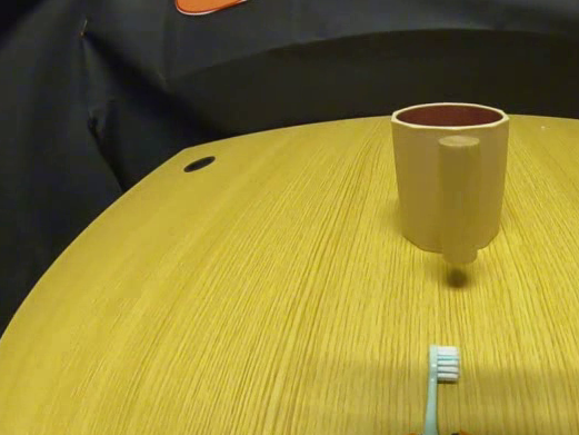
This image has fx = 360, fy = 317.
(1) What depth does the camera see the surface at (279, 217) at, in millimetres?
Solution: 344
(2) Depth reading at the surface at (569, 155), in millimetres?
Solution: 330
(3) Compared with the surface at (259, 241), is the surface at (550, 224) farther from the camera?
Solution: no
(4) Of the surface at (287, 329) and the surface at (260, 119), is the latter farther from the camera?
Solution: yes
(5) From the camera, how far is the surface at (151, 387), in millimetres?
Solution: 199
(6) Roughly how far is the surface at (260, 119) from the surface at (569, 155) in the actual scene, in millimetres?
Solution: 519
